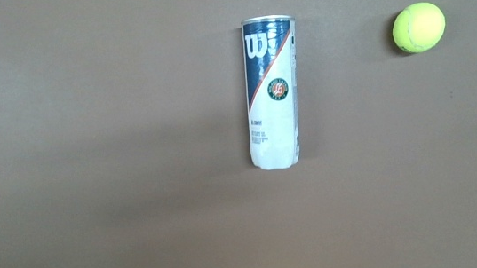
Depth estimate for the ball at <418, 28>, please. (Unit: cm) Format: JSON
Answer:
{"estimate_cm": 46.9}
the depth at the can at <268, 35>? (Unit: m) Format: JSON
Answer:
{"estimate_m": 0.454}
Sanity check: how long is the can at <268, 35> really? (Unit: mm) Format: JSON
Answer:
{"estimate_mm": 210}
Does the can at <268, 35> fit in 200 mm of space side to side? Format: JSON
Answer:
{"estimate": true}
